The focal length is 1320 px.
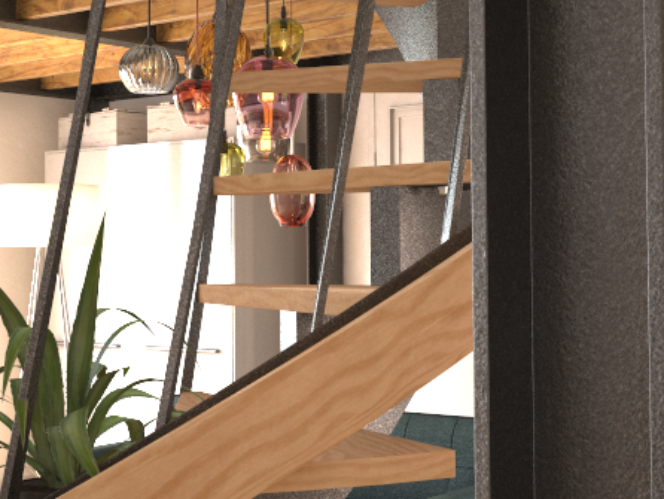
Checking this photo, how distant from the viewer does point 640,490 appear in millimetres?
849

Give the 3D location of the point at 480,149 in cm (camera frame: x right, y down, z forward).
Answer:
(10, -7, 86)

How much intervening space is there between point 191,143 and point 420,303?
5260 millimetres

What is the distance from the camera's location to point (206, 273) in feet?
9.32

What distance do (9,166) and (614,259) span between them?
7337mm

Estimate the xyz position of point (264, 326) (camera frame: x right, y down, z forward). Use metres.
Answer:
(-0.35, 0.41, 7.03)

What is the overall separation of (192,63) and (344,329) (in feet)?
8.33

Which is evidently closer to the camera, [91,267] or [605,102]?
[605,102]

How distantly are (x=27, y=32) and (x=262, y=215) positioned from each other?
179cm

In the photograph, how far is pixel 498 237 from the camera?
0.87m

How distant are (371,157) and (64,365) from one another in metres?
2.20

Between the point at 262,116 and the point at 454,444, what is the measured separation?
1.59 m

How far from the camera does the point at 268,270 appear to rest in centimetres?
705

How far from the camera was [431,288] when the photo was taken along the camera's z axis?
74.8 inches

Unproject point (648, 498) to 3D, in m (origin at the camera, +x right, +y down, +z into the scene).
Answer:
(0.20, 0.16, 0.85)

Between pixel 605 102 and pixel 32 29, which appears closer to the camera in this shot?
pixel 605 102

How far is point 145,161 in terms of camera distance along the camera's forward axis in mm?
7266

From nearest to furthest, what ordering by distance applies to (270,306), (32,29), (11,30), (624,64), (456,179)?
1. (624,64)
2. (456,179)
3. (270,306)
4. (32,29)
5. (11,30)

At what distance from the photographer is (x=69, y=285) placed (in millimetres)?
7662

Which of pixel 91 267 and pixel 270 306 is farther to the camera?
pixel 270 306

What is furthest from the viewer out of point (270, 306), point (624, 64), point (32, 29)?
point (32, 29)

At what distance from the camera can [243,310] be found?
6.90 meters

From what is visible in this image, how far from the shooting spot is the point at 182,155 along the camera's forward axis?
7083 mm
